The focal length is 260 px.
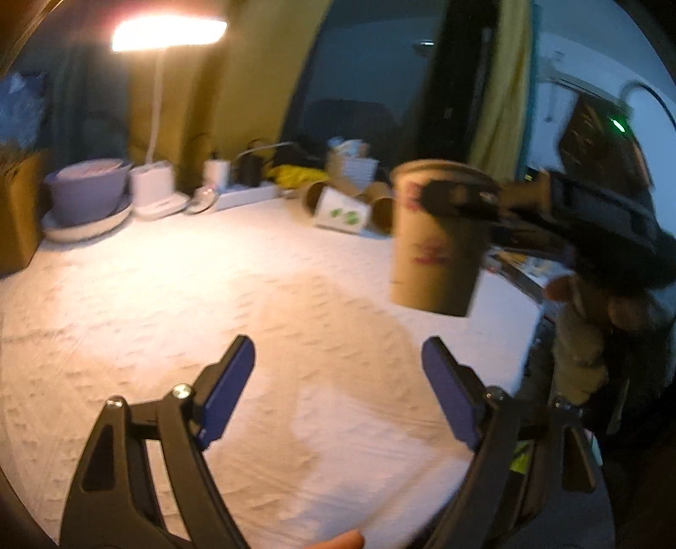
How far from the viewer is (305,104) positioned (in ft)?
1.82

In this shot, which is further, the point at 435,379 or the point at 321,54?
the point at 321,54

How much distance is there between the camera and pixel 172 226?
1.081 feet

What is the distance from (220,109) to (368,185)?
392 millimetres

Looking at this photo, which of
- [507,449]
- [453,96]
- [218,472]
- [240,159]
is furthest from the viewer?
[453,96]

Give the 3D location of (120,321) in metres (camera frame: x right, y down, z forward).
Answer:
(-0.187, 0.041, 0.163)

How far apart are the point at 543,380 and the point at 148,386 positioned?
187.3cm

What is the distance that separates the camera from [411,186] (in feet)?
0.43

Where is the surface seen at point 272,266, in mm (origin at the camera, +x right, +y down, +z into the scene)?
(-77, -8, 304)

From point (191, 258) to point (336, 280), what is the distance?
179 millimetres

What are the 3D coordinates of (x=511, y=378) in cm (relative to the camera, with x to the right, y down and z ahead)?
(19.0, 11.4, 21.7)

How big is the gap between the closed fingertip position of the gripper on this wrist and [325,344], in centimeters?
9.1

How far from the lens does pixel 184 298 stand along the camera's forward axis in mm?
216

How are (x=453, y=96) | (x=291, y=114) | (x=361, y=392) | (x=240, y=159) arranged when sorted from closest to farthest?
(x=361, y=392) → (x=240, y=159) → (x=291, y=114) → (x=453, y=96)

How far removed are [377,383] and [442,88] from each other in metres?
1.29

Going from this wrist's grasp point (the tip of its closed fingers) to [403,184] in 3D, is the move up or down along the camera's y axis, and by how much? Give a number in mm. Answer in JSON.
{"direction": "up", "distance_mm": 84}

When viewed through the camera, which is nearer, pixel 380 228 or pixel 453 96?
pixel 380 228

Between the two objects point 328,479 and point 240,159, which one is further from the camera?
point 240,159

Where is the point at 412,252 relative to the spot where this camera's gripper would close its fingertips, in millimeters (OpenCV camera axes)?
(41, -46, 4)

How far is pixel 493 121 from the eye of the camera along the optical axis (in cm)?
85.8

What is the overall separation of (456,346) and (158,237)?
0.40 m

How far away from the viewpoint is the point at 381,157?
38.62 inches

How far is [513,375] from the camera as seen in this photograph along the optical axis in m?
0.22

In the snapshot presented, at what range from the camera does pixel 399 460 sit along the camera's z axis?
134 millimetres

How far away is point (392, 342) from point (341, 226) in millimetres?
247

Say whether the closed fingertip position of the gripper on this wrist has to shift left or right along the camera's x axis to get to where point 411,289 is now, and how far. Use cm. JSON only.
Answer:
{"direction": "right", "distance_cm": 4.1}

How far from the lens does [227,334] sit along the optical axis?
196 mm
